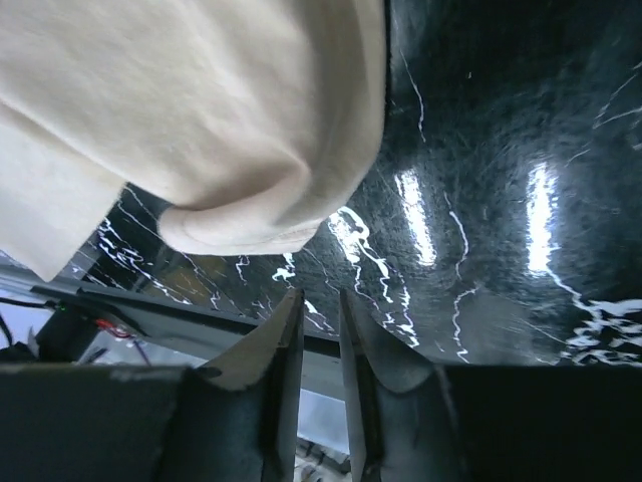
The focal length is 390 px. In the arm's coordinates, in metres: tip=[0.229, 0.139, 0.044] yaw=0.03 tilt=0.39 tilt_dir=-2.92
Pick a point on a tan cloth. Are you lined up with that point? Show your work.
Tan cloth: pixel (237, 109)
Going straight down, the gripper lands at: (354, 221)
Gap right in the picture ≈ -0.034 m
Gap up in the picture ≈ 0.060 m
Picture right, in the arm's axes = (cos(yaw), sin(yaw)) = (cos(0.03), sin(0.03)) = (1.000, 0.030)
Picture up, in the arm's axes = (-sin(yaw), cos(yaw)) = (-0.030, 1.000)
Move = gap right × picture right + gap up × picture up = -0.034 × (1.000, 0.030) + 0.060 × (-0.030, 1.000) = (-0.036, 0.059) m
Goal = tip + move = (0.229, 0.139) + (-0.036, 0.059) = (0.193, 0.198) m
Length of the move = √((-0.036)² + 0.059²) = 0.069 m
Lined up (within 0.02 m)? 0.069 ≥ 0.02, so no
